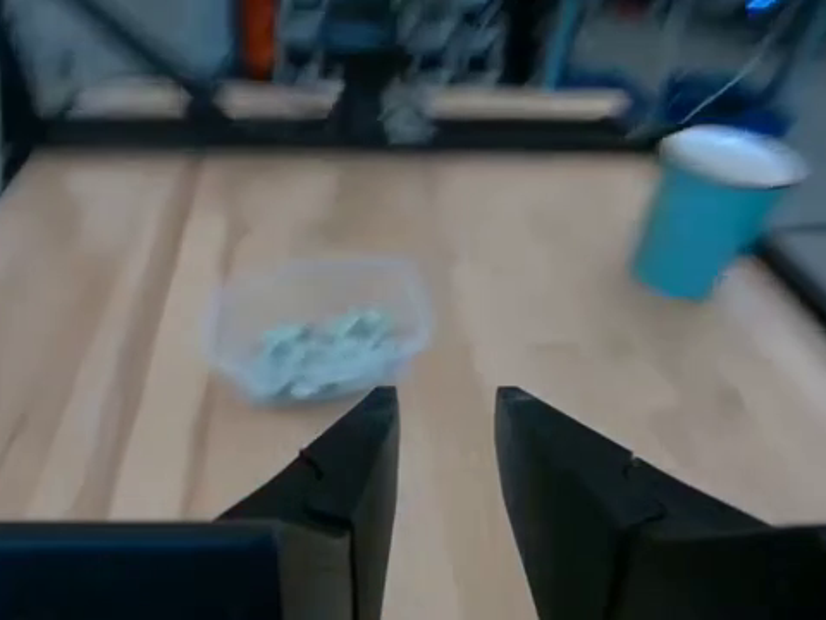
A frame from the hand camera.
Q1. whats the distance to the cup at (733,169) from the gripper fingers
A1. 15.6 inches

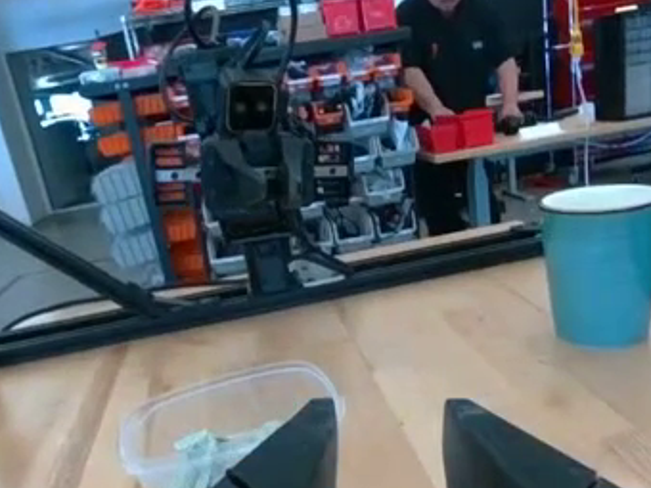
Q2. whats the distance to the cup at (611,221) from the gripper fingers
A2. 16.6 inches

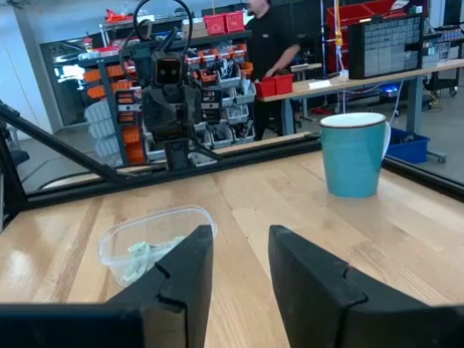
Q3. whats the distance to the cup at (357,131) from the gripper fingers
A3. 16.6 inches

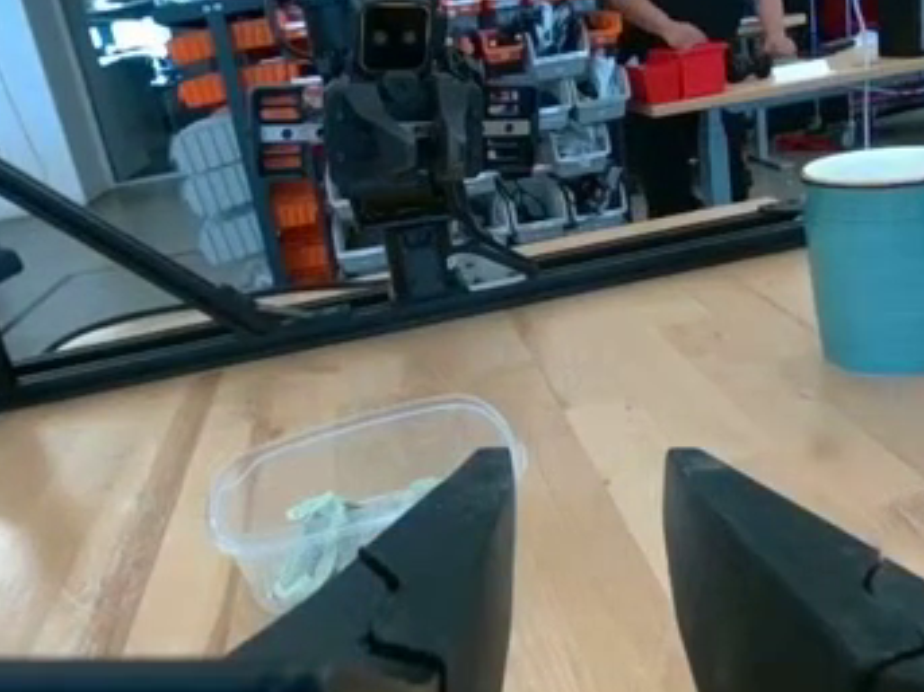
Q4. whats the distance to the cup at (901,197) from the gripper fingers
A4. 16.6 inches

